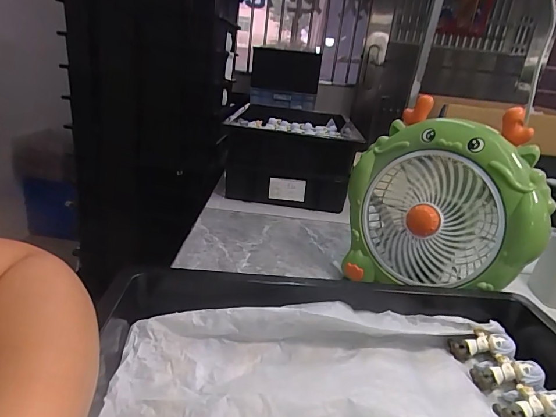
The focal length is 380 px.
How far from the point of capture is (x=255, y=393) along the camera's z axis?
1.008 feet

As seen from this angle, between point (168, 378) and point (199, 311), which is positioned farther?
point (199, 311)

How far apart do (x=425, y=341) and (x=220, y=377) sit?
0.231 meters

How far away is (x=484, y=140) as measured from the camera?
44.7 cm

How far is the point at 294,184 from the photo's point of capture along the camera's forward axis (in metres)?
0.840

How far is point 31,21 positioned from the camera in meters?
1.121

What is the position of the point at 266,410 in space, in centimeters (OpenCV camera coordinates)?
(-0.9, 15.8, 29.9)

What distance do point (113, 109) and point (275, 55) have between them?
1052 mm

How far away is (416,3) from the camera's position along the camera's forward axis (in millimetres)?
1895

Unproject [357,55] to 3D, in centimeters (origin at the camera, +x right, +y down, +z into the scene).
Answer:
(48.4, -92.5, 230.4)

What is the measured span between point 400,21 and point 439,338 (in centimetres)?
201.7

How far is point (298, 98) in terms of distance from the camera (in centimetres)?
217.9

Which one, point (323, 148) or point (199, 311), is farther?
point (323, 148)

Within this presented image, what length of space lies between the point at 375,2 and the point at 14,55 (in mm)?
1729

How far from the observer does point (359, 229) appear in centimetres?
56.8

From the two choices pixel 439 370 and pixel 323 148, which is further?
pixel 323 148

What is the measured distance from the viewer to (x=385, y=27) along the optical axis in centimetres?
217.2

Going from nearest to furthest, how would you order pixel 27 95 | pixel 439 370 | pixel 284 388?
pixel 284 388 < pixel 439 370 < pixel 27 95

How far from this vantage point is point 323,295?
0.400m

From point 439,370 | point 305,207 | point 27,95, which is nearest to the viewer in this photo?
point 439,370

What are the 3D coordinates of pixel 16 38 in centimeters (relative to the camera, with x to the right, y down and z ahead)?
(-84.9, -55.2, 123.5)

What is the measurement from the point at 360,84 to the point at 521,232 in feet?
6.819

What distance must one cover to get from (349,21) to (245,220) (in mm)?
2114
